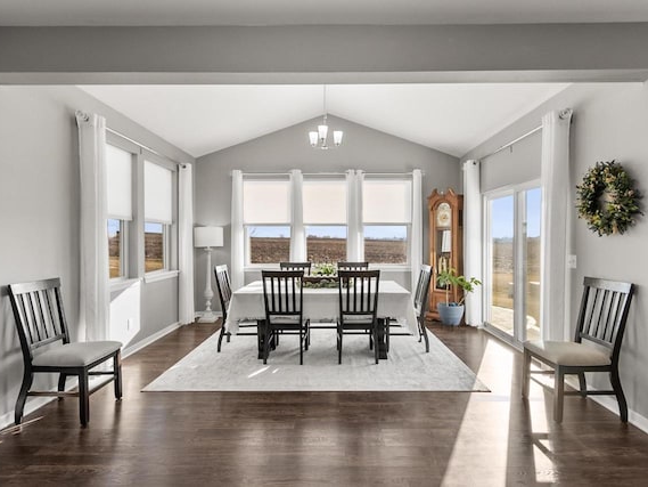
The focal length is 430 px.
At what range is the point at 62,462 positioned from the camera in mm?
2527

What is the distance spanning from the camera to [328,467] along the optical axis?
8.01 ft

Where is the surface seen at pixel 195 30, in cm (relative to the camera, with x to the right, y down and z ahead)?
(-83, -137, 279)

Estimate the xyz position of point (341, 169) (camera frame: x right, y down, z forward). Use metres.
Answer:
(0.27, -1.18, 6.90)

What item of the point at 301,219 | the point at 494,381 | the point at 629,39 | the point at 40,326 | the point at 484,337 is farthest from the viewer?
the point at 301,219

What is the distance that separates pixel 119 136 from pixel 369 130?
3729mm

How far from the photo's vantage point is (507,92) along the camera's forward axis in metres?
4.36

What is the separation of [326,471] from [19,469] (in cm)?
172

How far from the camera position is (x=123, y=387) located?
149 inches

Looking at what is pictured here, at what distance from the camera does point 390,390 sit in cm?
362

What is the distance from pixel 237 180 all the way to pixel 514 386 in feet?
16.0

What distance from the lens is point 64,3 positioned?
2544mm

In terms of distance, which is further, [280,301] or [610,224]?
[280,301]

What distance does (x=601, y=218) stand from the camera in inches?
125

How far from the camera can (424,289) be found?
15.7 feet

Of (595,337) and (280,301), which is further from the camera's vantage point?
(280,301)

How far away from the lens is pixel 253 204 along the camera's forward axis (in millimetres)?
7029

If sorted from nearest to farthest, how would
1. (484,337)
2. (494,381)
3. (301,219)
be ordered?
(494,381) → (484,337) → (301,219)

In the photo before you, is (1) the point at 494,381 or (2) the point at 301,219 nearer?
(1) the point at 494,381

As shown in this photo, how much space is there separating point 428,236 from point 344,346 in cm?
267

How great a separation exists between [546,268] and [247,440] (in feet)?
9.21

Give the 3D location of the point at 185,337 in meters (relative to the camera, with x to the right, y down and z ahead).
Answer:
(-1.81, 1.22, 5.66)

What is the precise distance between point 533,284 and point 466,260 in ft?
5.10
